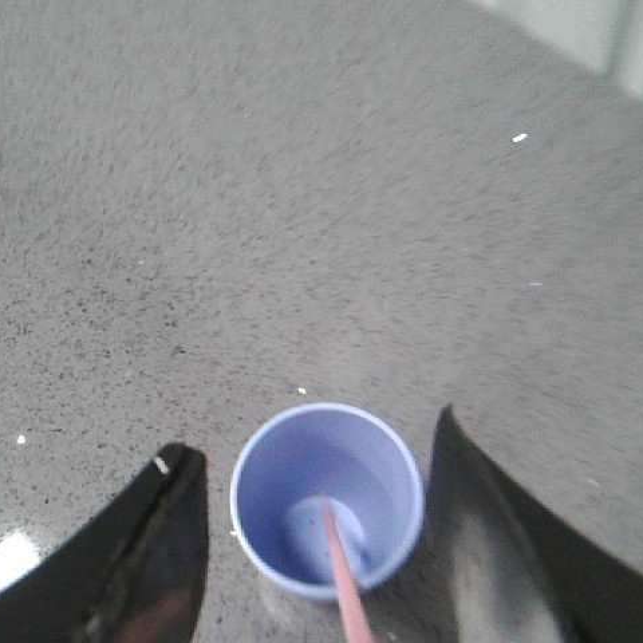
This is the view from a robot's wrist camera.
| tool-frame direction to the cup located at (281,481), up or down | down |
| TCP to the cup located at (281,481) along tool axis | 18 cm |
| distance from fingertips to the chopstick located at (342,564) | 15 cm |
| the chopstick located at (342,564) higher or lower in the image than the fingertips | lower |
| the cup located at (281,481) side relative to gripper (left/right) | left |
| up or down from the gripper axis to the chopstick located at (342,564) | down |
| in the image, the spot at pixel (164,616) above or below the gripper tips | below |
